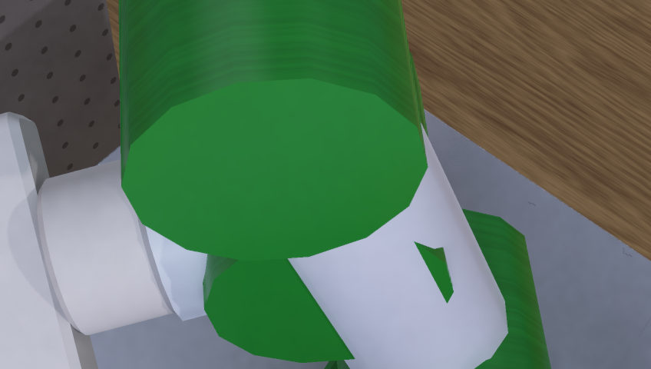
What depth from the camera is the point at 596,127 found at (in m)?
1.80

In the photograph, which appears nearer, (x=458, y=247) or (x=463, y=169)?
(x=458, y=247)

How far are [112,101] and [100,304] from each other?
67.1 centimetres

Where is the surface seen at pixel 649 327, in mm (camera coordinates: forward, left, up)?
(867, -184, -81)

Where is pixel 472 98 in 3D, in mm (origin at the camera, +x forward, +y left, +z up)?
(1823, -175, 103)

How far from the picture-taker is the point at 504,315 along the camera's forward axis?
0.70m

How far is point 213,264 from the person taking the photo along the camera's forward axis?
2.003 ft

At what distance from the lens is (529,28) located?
1888 millimetres

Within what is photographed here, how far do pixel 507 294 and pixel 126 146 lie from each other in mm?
268

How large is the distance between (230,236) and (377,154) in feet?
0.22

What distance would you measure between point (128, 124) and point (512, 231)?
0.29m

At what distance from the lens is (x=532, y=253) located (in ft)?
2.94

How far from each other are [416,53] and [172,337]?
1.05m

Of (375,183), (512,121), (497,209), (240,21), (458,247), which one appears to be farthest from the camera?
(512,121)

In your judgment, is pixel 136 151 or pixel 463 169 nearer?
pixel 136 151

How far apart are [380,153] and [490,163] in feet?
1.43

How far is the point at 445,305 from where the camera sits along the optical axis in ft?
2.09

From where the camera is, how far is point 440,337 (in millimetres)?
648

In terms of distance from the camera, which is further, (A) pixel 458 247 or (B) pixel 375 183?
(A) pixel 458 247

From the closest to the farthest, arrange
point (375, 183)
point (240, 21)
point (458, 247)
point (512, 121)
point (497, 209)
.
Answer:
point (240, 21) < point (375, 183) < point (458, 247) < point (497, 209) < point (512, 121)

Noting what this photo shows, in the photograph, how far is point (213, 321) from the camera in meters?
0.63

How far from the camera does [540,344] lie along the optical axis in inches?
28.19

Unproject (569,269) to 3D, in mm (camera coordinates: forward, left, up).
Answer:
(889, -142, -49)
